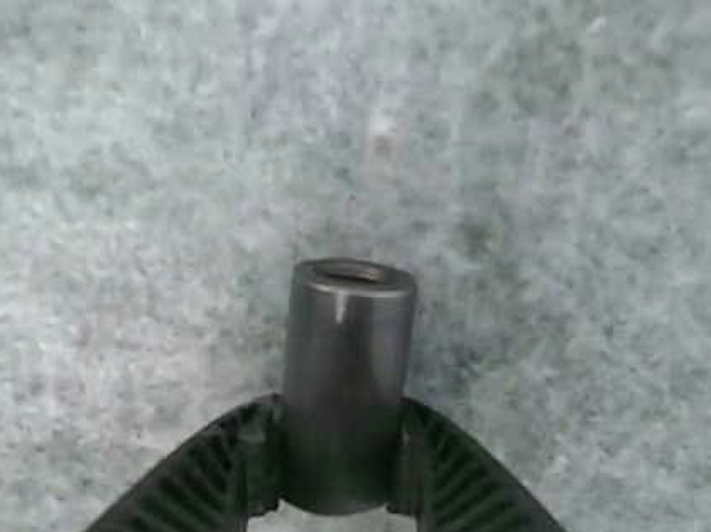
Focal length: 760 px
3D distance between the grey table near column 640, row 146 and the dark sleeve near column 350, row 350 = 5.8 cm
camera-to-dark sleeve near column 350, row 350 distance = 10.6 cm
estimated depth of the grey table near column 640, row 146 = 12.2 cm
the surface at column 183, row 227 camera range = 12.3 cm
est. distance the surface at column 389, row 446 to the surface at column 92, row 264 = 5.6 cm
